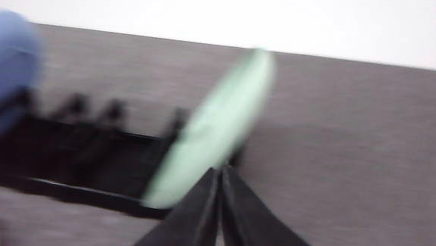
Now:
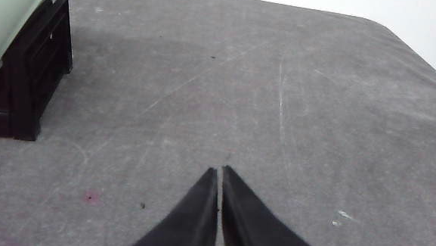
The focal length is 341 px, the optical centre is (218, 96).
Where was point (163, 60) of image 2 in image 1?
[317, 152]
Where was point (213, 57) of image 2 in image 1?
[365, 148]
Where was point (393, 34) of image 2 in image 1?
out of view
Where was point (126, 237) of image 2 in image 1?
out of view
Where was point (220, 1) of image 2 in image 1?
[371, 73]
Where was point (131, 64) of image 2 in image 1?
[289, 157]
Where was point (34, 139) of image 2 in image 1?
hidden
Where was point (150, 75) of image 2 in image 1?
[306, 170]
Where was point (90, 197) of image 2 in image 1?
out of view
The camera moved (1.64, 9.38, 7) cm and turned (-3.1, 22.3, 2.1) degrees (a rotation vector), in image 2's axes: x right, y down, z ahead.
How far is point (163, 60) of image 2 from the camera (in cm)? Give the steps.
Same point in image 1: (317, 152)
Lens distortion: small
Corrected for the turn = (317, 152) rotated by (3.1, -22.3, -2.1) degrees = (183, 130)
Shift in y = 130 - 60 = 70 px
Pixels from centre = 130 - 96 = 34 px
Depth = (focal length · move down - pixels from centre · move ahead) / shift = (341 · 9.38 - 34 · 7) / 70 = (3198.58 - 238) / 70 = 2960.58 / 70 = 42.3 cm
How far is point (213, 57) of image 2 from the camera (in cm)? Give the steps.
Same point in image 1: (365, 148)
Lens distortion: small
Corrected for the turn = (365, 148) rotated by (3.1, -22.3, -2.1) degrees = (225, 123)
Shift in y = 123 - 57 = 66 px
Pixels from centre = 123 - 96 = 27 px
Depth = (focal length · move down - pixels from centre · move ahead) / shift = (341 · 9.38 - 27 · 7) / 66 = (3198.58 - 189) / 66 = 3009.58 / 66 = 45.6 cm
